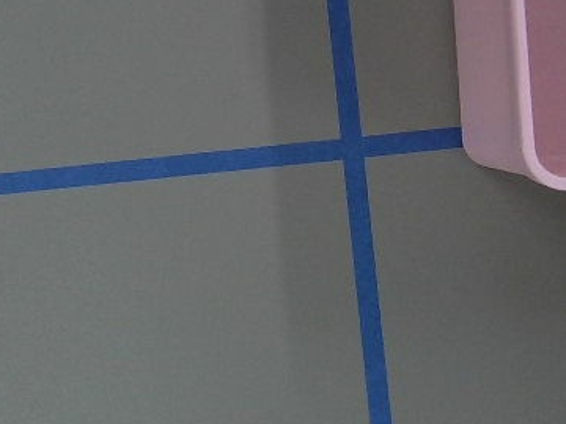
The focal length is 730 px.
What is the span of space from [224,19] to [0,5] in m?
0.10

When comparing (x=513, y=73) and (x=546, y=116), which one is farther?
(x=546, y=116)

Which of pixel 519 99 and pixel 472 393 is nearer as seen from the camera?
pixel 519 99

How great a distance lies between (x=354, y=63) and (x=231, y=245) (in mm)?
104

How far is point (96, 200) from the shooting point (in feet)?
1.12

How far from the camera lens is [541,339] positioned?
13.91 inches

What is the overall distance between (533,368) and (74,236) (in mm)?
225

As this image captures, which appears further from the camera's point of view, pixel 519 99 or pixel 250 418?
pixel 250 418

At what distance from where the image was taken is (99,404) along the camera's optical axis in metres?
0.35

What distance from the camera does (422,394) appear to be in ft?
1.16

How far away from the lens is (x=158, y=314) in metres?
0.34

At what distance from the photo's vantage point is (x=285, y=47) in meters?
0.34

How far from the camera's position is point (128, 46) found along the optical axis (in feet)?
1.11

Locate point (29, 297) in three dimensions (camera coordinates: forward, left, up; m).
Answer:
(0.342, 0.119, -0.040)

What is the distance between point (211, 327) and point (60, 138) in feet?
0.37

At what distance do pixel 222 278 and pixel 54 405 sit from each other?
99mm

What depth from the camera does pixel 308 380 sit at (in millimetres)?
350

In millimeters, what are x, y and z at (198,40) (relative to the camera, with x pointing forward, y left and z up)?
(340, 40, 81)

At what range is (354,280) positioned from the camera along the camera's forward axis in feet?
1.14

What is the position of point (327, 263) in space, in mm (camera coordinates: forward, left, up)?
(347, -21, -24)

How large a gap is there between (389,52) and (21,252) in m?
0.20
